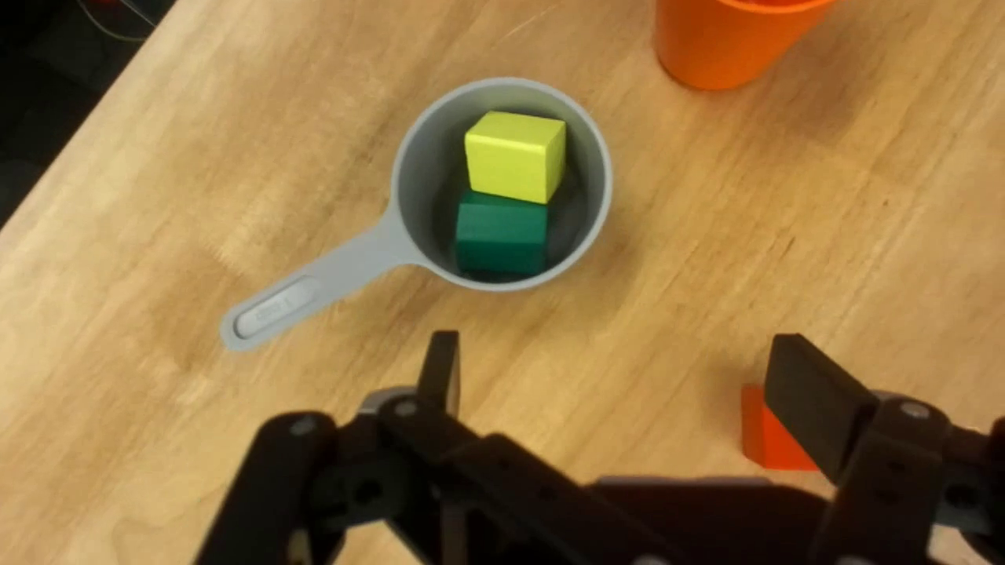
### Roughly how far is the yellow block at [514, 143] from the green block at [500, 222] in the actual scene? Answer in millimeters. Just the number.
33

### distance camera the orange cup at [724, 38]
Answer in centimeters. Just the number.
22.0

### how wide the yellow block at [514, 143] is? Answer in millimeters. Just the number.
44

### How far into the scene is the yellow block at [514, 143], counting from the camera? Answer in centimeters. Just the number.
22.3

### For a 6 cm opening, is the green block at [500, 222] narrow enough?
yes

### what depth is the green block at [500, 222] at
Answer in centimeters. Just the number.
24.0

